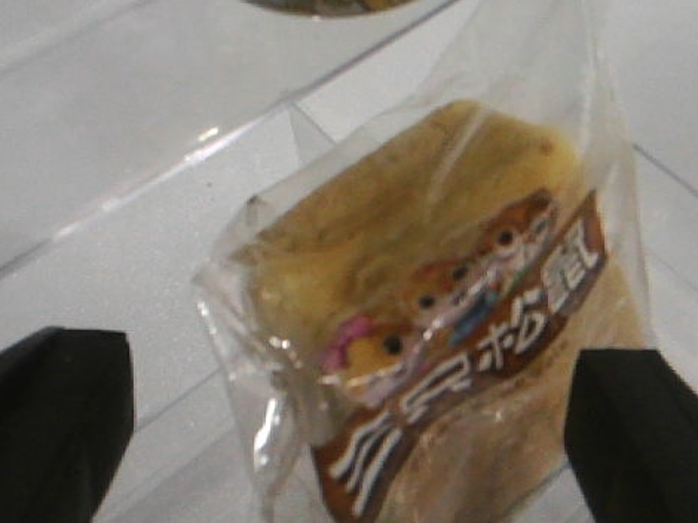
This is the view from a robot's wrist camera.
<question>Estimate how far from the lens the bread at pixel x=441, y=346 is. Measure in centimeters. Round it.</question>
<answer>12</answer>
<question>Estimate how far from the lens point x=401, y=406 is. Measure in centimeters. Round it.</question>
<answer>12</answer>
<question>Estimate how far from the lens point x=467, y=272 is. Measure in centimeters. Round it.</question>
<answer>12</answer>
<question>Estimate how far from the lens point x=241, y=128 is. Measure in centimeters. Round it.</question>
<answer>37</answer>
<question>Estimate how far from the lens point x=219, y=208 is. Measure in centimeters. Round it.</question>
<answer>35</answer>
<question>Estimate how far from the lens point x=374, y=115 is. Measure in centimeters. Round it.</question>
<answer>37</answer>
